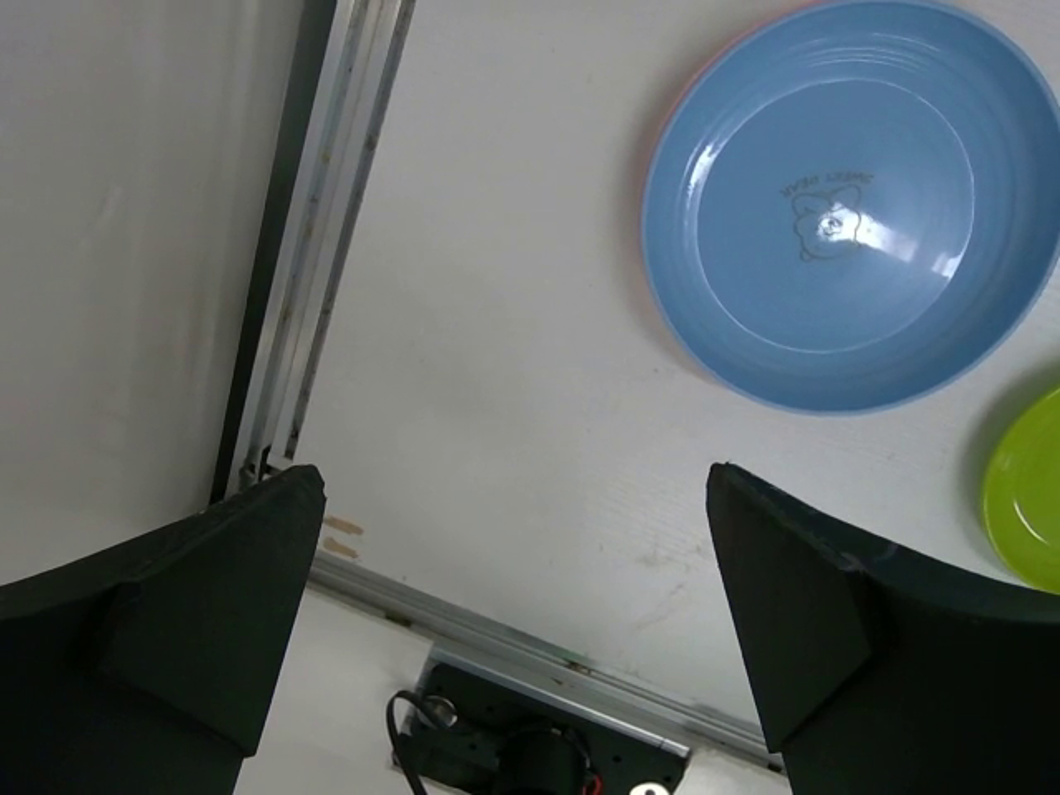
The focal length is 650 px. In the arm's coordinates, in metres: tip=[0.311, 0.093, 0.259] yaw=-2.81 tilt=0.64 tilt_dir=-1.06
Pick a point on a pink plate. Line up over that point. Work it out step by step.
Pink plate: pixel (696, 73)
Where the gripper would land: (580, 327)
Offset right in the picture ≈ 0.060 m
Offset up in the picture ≈ 0.135 m
Picture right, in the arm's axes = (cos(yaw), sin(yaw)) = (cos(-2.81), sin(-2.81)) = (-0.946, -0.326)
Picture up, in the arm's axes = (-sin(yaw), cos(yaw)) = (0.326, -0.946)
Move = offset right * picture right + offset up * picture up = 0.060 * (-0.946, -0.326) + 0.135 * (0.326, -0.946) = (-0.013, -0.147) m
New position = tip + move = (0.311, 0.093) + (-0.013, -0.147) = (0.298, -0.054) m
Length of the move = sqrt((-0.013)^2 + (-0.147)^2) = 0.148 m
Already lined up (within 0.02 m)? 0.148 >= 0.02, so no
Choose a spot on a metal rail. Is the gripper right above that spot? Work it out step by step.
Metal rail: pixel (315, 282)
Where the gripper would land: (580, 327)
Offset right in the picture ≈ -0.171 m
Offset up in the picture ≈ 0.025 m
Picture right, in the arm's axes = (cos(yaw), sin(yaw)) = (cos(-2.81), sin(-2.81)) = (-0.946, -0.326)
Picture up, in the arm's axes = (-sin(yaw), cos(yaw)) = (0.326, -0.946)
Move = offset right * picture right + offset up * picture up = -0.171 * (-0.946, -0.326) + 0.025 * (0.326, -0.946) = (0.170, 0.032) m
New position = tip + move = (0.311, 0.093) + (0.170, 0.032) = (0.481, 0.125) m
Length of the move = sqrt(0.170^2 + 0.032^2) = 0.173 m
Lined up (within 0.02 m)? 0.173 >= 0.02, so no
